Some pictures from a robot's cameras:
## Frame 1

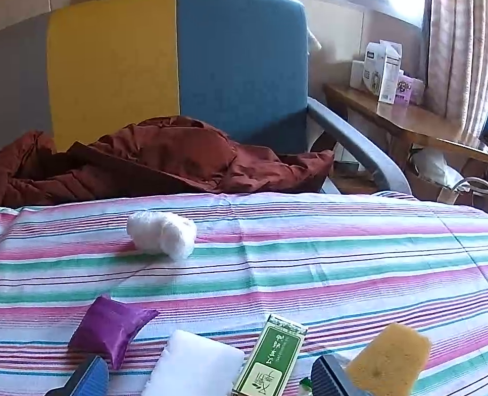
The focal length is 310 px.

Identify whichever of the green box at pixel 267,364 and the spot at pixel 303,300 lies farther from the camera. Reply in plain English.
The spot at pixel 303,300 is more distant.
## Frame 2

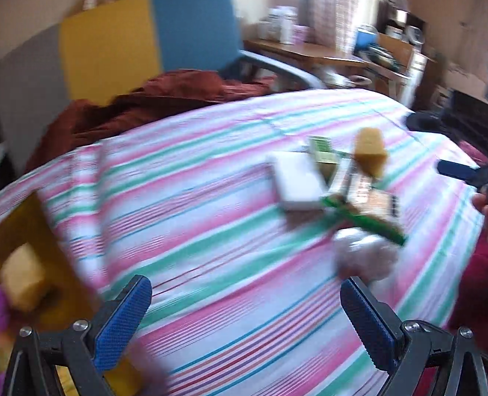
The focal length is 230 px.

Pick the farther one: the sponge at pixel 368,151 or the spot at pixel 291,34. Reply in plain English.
That's the spot at pixel 291,34.
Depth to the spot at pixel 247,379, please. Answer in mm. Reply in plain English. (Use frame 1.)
That's 172 mm.
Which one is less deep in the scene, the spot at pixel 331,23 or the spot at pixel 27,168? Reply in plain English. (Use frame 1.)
Looks like the spot at pixel 27,168.
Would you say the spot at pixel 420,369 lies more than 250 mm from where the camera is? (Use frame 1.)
no
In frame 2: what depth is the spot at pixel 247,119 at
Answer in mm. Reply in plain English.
About 407 mm from the camera.
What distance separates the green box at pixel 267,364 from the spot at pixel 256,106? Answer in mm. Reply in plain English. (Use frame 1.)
Roughly 787 mm in a straight line.
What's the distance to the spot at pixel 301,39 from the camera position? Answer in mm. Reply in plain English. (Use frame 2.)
The spot at pixel 301,39 sits about 1106 mm away.
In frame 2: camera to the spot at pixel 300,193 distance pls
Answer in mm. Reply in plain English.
Somewhere near 254 mm.
